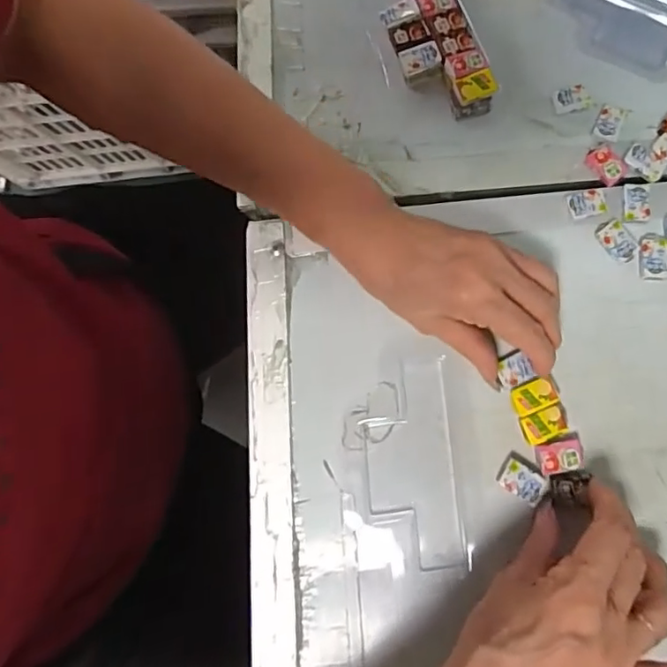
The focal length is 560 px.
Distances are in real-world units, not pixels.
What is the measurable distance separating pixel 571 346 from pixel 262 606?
23.0 centimetres

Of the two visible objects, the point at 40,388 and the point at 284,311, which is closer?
the point at 40,388

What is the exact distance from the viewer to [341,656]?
340 mm

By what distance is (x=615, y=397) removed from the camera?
1.067 ft

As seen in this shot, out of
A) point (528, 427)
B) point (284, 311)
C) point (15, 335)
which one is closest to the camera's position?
point (15, 335)

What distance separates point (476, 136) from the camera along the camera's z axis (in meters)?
0.357

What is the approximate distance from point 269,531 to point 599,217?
273 mm

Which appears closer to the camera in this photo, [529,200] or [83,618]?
[529,200]

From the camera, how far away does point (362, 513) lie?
346 mm

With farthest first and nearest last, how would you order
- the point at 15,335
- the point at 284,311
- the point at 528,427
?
the point at 284,311 → the point at 528,427 → the point at 15,335

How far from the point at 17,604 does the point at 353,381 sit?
0.177 m

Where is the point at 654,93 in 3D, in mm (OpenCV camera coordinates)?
(223, -165, 334)

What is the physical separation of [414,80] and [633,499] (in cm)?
30.0

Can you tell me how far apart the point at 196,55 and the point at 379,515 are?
27.1 cm

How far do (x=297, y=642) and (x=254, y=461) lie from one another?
0.097m

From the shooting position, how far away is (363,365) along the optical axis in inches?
13.94

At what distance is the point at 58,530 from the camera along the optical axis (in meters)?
0.307

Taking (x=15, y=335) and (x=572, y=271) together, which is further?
(x=572, y=271)

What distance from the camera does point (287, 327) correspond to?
1.191 ft

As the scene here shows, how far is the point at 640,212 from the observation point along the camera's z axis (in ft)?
1.056

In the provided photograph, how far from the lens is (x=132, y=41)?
0.265 metres

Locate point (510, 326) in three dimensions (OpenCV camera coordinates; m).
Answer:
(0.096, -0.004, 0.291)

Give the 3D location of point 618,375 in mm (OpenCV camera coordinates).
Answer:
(176, 26, 326)
